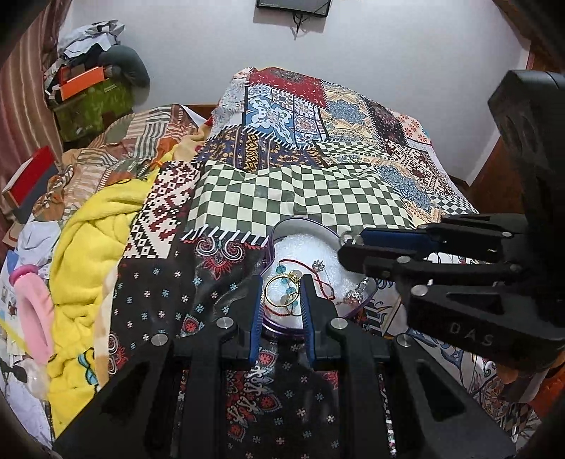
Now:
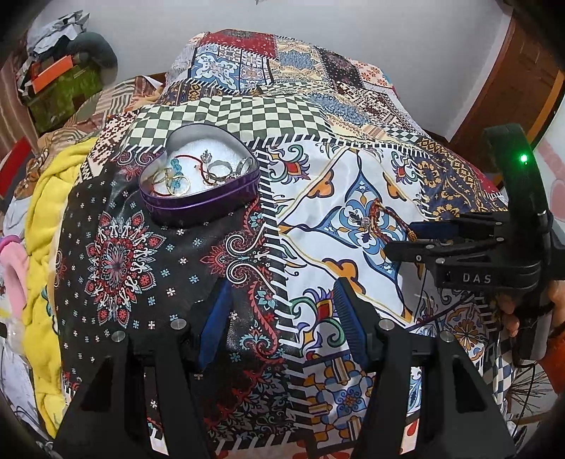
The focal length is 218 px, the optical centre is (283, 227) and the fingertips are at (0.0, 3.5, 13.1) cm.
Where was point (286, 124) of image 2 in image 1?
[380, 221]
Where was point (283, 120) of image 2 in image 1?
[375, 214]
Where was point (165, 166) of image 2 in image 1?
[272, 275]
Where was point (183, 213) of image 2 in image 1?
[305, 336]
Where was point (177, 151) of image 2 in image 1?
[279, 251]
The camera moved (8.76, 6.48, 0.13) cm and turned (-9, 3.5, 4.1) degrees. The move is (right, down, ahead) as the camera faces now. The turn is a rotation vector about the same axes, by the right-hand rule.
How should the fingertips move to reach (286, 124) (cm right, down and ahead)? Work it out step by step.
In image 1: (380, 221)
Lens distortion: too large to triangulate
Depth by eye ≈ 22.4 cm
Right of the camera ≈ 0.4 cm
Down from the camera ≈ -11.5 cm
Offset = (right, down, depth) - fingertips = (0.4, -11.5, 22.4) - (0.0, 3.5, 13.1) = (0.4, -15.0, 9.3) cm
Is that point where the fingertips would close? no
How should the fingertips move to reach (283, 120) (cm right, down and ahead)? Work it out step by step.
In image 1: (375, 214)
Lens distortion: too large to triangulate
Depth by eye ≈ 22.7 cm
Right of the camera ≈ 0.0 cm
Down from the camera ≈ -12.3 cm
Offset = (right, down, depth) - fingertips = (0.0, -12.3, 22.7) - (0.0, 3.5, 13.1) = (0.0, -15.8, 9.6) cm
Is that point where the fingertips would close? no
